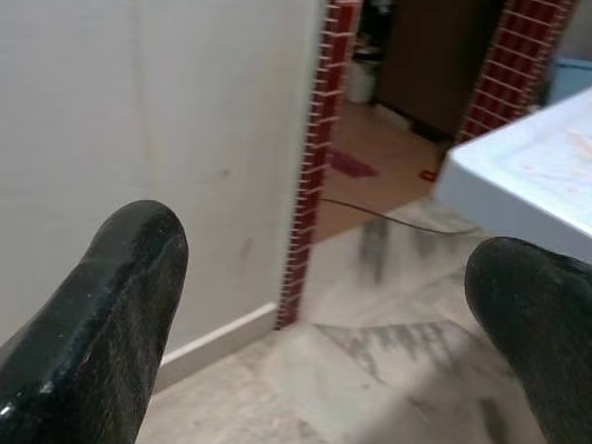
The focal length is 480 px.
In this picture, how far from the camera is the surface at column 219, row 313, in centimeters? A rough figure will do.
95cm

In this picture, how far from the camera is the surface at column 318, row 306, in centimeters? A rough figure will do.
117cm

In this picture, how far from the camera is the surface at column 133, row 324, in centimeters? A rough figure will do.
7cm

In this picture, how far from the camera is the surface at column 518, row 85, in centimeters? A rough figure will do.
135cm

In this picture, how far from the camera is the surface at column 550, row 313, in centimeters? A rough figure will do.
8cm

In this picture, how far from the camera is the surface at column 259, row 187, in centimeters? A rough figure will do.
85cm

